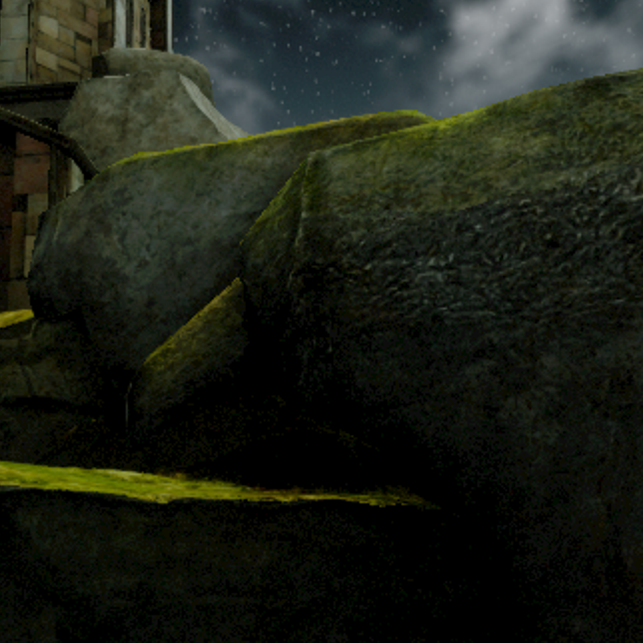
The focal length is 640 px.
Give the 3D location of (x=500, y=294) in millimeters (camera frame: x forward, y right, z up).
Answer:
(2872, 792, 101)

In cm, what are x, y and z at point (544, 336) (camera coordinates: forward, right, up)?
(279, 97, -8)

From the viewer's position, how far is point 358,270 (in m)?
3.05

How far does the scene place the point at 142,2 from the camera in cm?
2104

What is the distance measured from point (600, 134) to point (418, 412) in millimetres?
1482

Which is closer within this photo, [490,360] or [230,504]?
[230,504]

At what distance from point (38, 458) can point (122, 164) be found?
2510 mm

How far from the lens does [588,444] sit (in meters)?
2.69

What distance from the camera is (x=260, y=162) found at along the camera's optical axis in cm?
520

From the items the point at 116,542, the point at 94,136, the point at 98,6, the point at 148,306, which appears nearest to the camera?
the point at 116,542

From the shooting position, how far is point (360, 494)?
2571mm

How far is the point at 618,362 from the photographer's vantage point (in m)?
2.69

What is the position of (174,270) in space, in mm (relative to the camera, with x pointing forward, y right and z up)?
(5002, -1124, 354)

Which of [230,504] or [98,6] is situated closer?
[230,504]

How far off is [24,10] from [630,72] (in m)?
15.4

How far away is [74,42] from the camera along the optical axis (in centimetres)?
1591

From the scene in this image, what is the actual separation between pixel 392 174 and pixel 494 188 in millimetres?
540

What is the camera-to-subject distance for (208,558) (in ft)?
5.74

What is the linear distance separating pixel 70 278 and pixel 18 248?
5493 millimetres

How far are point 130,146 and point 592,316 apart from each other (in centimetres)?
1158

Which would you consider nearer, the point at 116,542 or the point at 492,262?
the point at 116,542

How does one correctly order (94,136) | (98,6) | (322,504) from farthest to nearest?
1. (98,6)
2. (94,136)
3. (322,504)

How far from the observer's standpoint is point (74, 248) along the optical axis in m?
5.31
